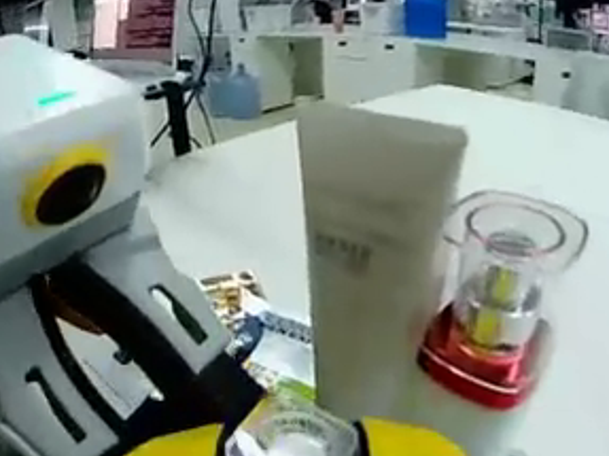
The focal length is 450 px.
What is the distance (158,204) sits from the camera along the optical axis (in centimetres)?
53.1

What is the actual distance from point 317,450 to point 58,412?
0.257 ft

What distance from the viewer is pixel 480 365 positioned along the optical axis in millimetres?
113

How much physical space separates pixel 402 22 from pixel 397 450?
10.225 ft

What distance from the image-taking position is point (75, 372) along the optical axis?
0.13 m

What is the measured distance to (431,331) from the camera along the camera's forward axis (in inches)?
5.00

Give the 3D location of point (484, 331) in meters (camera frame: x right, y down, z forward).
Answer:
(0.049, 0.028, 0.113)

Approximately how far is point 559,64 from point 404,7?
117.3 cm

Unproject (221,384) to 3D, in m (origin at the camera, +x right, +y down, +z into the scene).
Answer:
(-0.028, 0.054, 0.146)

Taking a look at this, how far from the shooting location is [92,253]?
0.14m

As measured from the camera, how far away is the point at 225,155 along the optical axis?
0.68m

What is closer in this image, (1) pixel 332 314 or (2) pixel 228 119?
(1) pixel 332 314

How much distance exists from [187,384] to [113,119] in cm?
9.1

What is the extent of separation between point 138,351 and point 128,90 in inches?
3.61

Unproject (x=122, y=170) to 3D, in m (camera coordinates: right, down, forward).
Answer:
(-0.052, -0.016, 0.120)

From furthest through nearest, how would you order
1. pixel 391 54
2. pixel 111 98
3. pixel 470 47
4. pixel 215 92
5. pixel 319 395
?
pixel 215 92
pixel 391 54
pixel 470 47
pixel 319 395
pixel 111 98

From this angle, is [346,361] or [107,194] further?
[346,361]

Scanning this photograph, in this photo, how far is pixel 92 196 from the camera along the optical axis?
0.11 m

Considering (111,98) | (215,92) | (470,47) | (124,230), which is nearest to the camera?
(111,98)

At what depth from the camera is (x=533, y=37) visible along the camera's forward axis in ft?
15.08

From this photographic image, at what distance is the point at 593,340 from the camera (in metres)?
0.28

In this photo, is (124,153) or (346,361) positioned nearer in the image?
(124,153)

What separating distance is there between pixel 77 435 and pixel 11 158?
84 mm
